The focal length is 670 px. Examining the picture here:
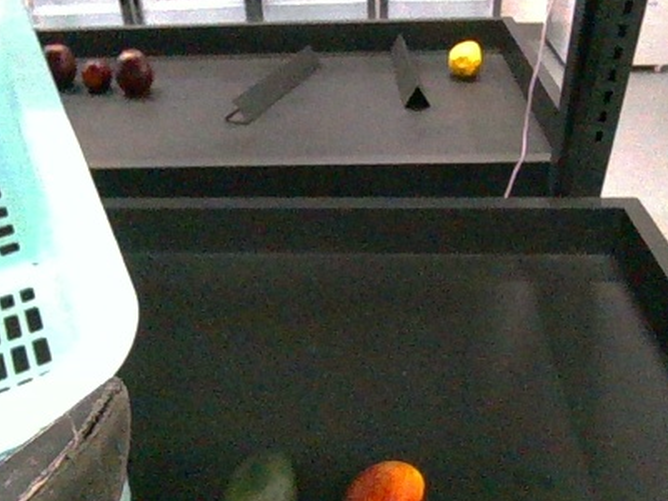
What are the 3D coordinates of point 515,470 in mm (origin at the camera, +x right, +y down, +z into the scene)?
(156, 189, 562)

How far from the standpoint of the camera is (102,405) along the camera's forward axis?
90 mm

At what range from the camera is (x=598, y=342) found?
0.701 m

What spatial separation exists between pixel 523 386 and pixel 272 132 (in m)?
0.690

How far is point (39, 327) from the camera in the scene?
17.36 inches

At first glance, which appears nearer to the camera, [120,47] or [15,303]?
[15,303]

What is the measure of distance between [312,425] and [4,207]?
32.4 centimetres

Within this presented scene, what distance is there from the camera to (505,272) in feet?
2.663

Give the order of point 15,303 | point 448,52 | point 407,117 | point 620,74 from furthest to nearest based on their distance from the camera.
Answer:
point 448,52 → point 407,117 → point 620,74 → point 15,303

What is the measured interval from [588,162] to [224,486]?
0.577 m

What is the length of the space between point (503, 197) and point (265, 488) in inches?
22.24

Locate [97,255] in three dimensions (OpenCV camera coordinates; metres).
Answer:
(-0.082, 0.002, 0.231)

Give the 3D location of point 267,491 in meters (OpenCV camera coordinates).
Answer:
(-0.051, 0.184, 0.503)

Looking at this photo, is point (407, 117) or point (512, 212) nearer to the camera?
point (512, 212)

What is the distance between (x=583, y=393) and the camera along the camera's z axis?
639mm

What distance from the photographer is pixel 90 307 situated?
0.705 feet

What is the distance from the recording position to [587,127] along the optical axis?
0.792 meters

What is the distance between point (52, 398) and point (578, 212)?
738 millimetres

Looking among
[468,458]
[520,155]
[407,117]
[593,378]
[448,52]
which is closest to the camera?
[468,458]

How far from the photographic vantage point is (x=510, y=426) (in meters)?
0.605

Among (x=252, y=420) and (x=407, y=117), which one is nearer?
(x=252, y=420)

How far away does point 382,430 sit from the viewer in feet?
1.976

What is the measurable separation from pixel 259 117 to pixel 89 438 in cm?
117.5
